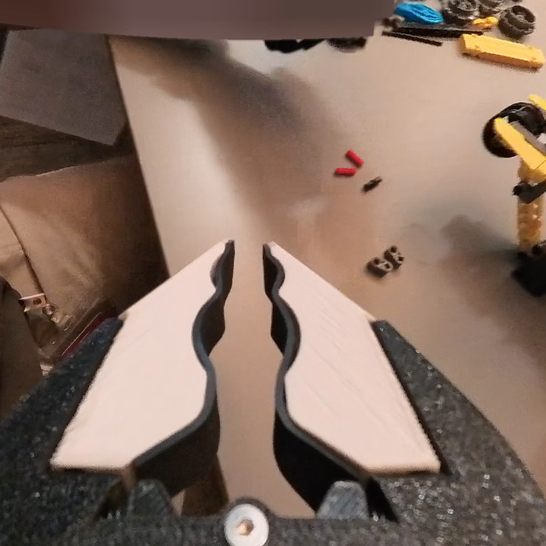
The spot at pixel 243,334 closer than 13 in to the lens? Answer yes or no.
yes
need distance the spot at pixel 93,272 to the spot at pixel 243,334
Report lengths in inches.
about 7.2 in
How far does the spot at pixel 401,172 sit from the spot at pixel 204,315 (inches)?
about 10.6 in
The spot at pixel 93,272 or the spot at pixel 204,315: which one is nearer the camera?
the spot at pixel 204,315
How far is the spot at pixel 449,278 from the spot at pixel 163,54 (inches)?
about 11.2 in
depth of the spot at pixel 163,54
Report lengths in inches.
about 12.4 in
How do the spot at pixel 449,278 and the spot at pixel 60,417 compare, which is closer to the camera?
the spot at pixel 60,417
From the camera, how far is the spot at pixel 401,172 (inches)?
about 12.6 in
